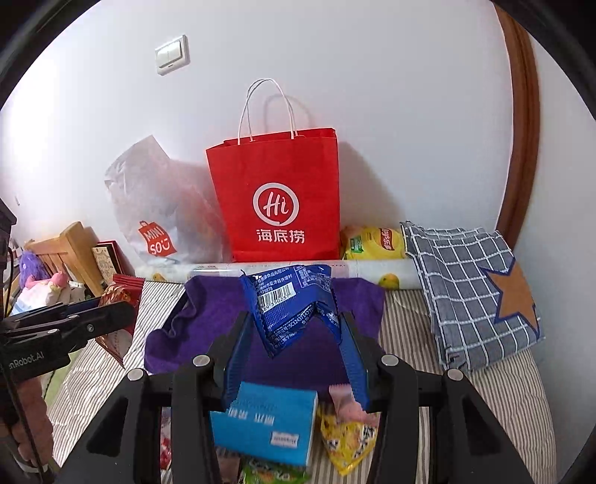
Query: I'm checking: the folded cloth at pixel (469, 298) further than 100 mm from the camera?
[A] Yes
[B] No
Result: A
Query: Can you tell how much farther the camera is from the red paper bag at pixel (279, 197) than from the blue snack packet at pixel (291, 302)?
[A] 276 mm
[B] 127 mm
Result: A
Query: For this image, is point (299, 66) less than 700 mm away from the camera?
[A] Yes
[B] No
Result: A
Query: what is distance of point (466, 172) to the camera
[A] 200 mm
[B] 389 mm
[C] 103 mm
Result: B
